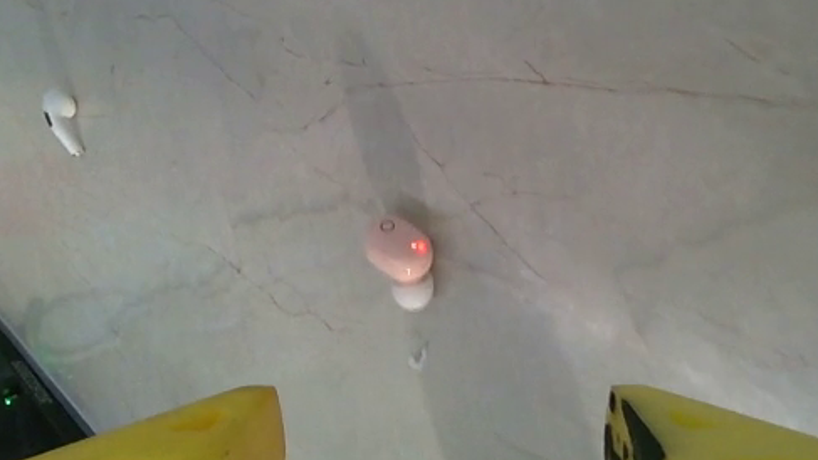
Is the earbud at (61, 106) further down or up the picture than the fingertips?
up
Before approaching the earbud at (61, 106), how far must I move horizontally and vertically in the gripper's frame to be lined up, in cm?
left 17.9 cm, down 3.7 cm
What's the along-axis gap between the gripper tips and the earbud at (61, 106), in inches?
8.9 in
